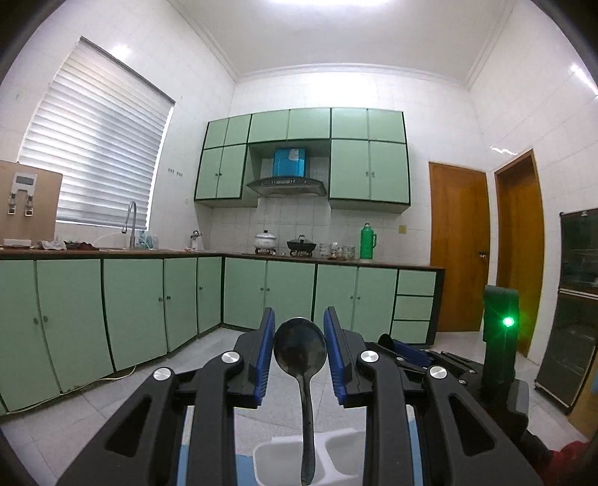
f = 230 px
Taking point (179, 286) as the closer one, how much farther is point (474, 340)? Roughly is fine. 1 foot behind.
In terms of distance from the camera, does point (386, 386) exceed point (457, 264)? no
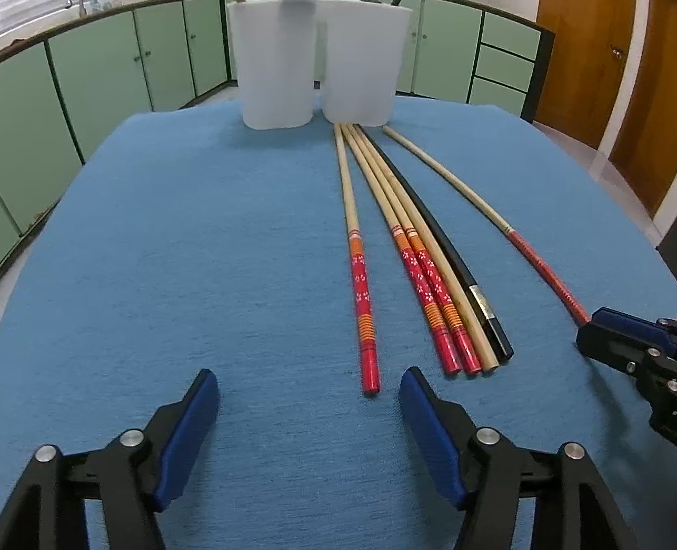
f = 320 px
In terms of distance from the camera, does point (304, 231) exceed point (262, 430)? yes
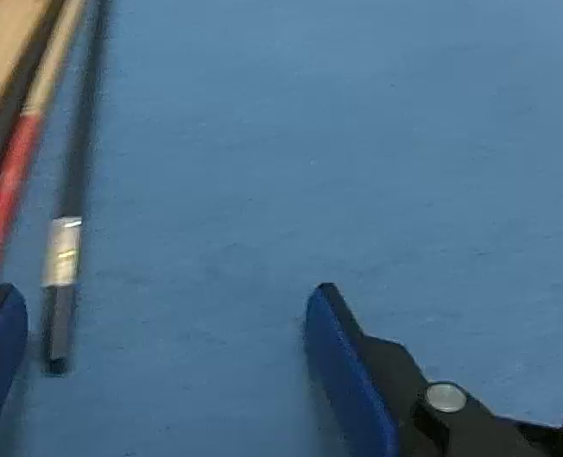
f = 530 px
In terms of distance from the camera, does point (470, 338) exceed point (471, 141)? no
